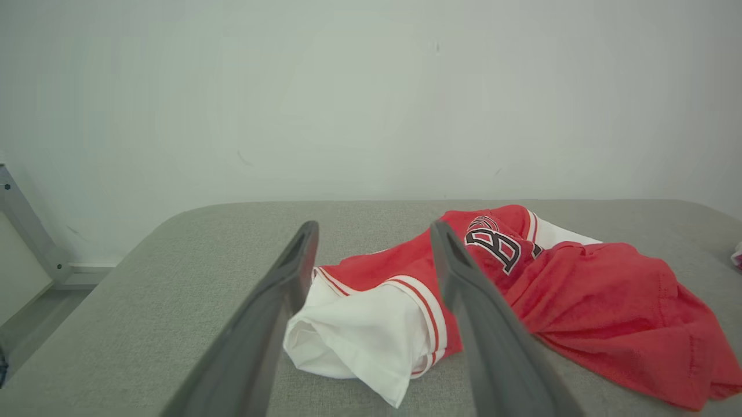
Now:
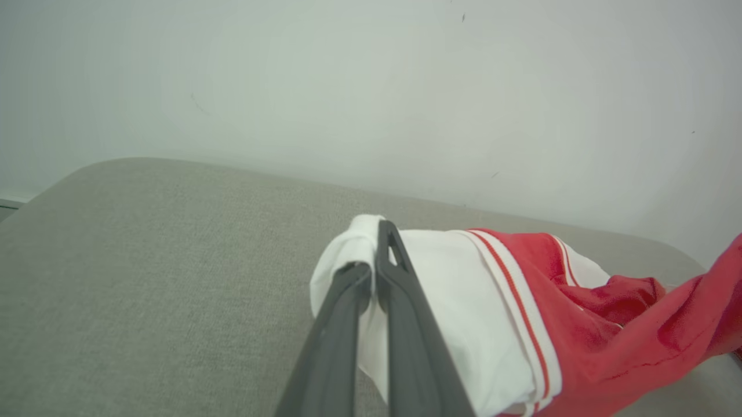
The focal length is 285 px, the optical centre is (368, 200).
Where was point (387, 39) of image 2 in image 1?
[378, 77]
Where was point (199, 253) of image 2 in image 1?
[265, 256]
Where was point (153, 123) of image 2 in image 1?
[208, 181]
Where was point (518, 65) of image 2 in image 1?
[491, 72]
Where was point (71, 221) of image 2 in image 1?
[170, 251]
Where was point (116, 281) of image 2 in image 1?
[212, 280]
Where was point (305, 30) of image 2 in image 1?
[314, 85]
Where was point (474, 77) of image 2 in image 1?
[456, 90]
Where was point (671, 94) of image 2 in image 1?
[640, 63]
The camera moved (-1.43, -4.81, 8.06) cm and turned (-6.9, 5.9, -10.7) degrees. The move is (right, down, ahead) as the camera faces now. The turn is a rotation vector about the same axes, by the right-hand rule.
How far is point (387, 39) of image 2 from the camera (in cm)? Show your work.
In image 1: (378, 77)
Lens distortion: small
With the camera's turn undone = (378, 77) rotated by (6.9, -5.9, 10.7) degrees = (376, 36)
Shift in x = 376 − 387 = -11 px
Pixels from centre = 376 − 368 = 8 px
Depth = (focal length × move right − pixels from centre × move ahead) / shift = (285 × (-1.43) − 8 × 8.06) / (-11) = (-407.55 − 64.48) / (-11) = -472.03 / (-11) = 42.9 cm
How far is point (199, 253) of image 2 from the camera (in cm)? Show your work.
In image 1: (265, 256)
Lens distortion: small
With the camera's turn undone = (265, 256) rotated by (6.9, -5.9, 10.7) degrees = (226, 199)
Shift in y = 199 − 253 = -54 px
Pixels from centre = 199 − 200 = -1 px
Depth = (focal length × move down − pixels from centre × move ahead) / shift = (285 × (-4.81) − (-1) × 8.06) / (-54) = (-1370.85 − (-8.06)) / (-54) = -1362.79 / (-54) = 25.2 cm
